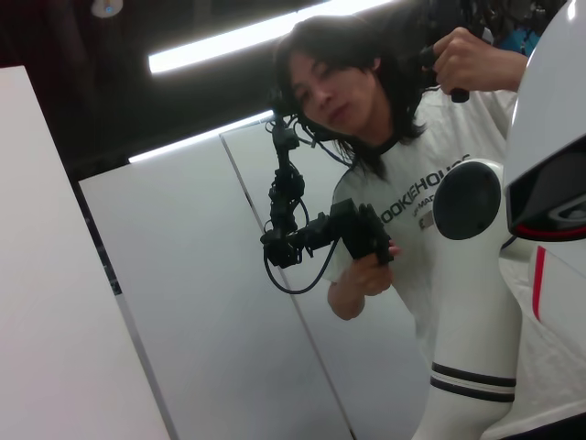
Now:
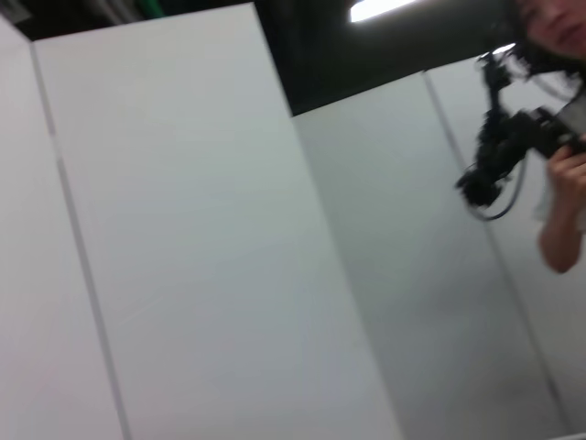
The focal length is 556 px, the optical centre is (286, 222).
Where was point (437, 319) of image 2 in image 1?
[246, 382]
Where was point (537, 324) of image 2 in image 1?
[338, 374]
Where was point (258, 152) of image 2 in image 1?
[34, 231]
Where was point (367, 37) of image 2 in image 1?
[167, 88]
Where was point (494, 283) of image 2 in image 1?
[298, 339]
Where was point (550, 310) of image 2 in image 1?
[348, 359]
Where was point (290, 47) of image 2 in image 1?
[85, 94]
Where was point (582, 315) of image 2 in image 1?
[376, 361]
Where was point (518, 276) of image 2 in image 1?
[319, 329]
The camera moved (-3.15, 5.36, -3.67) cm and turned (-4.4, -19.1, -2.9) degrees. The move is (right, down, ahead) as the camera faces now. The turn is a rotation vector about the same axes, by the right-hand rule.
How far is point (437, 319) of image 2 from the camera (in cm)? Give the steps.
In image 1: (246, 382)
Lens distortion: small
With the camera's turn undone = (246, 382) rotated by (4.4, 19.1, 2.9) degrees = (427, 343)
Shift in y = 343 − 319 = 24 px
Pixels from centre = 343 − 222 = 121 px
Depth = (focal length × move down − pixels from centre × move ahead) / shift = (556 × 5.36 − 121 × (-3.67)) / 24 = (2980.16 − (-444.07)) / 24 = 3424.23 / 24 = 142.7 cm
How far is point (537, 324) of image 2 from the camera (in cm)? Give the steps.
In image 1: (338, 374)
Lens distortion: small
With the camera's turn undone = (338, 374) rotated by (4.4, 19.1, 2.9) degrees = (528, 348)
Shift in y = 348 − 324 = 24 px
Pixels from centre = 348 − 222 = 126 px
Depth = (focal length × move down − pixels from centre × move ahead) / shift = (556 × 5.36 − 126 × (-3.67)) / 24 = (2980.16 − (-462.42)) / 24 = 3442.58 / 24 = 143.4 cm
